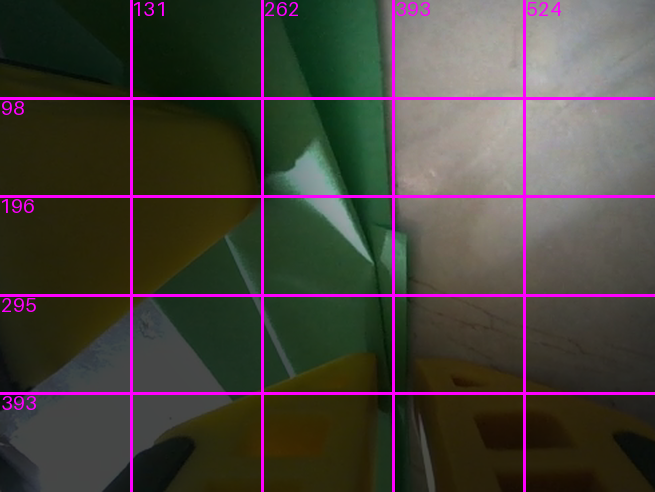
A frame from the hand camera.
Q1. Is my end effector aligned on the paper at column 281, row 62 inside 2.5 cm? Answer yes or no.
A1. No.

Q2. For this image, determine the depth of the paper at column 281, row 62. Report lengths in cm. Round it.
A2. About 8 cm.

